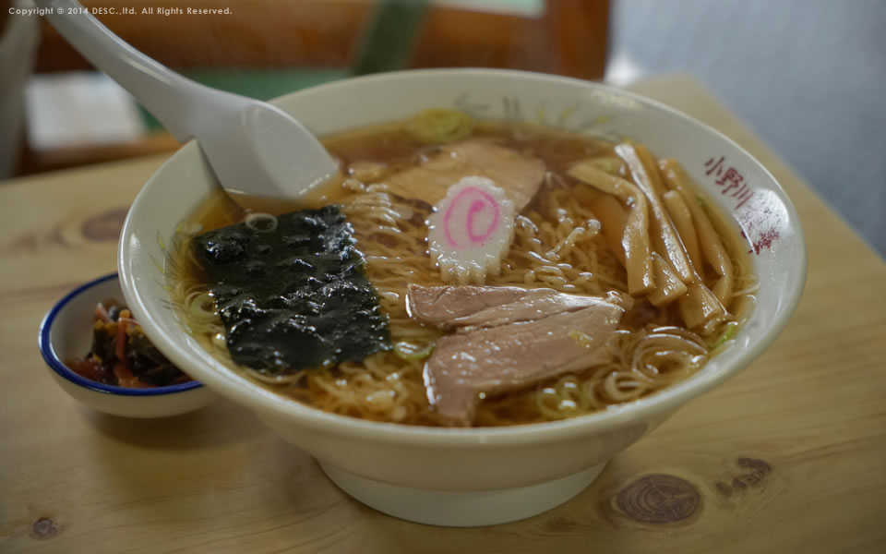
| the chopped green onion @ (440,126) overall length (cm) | 2.7 |
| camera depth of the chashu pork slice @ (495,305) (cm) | 39.0 |
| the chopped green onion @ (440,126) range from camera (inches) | 19.2 |
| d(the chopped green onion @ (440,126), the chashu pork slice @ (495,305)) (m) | 0.121 |
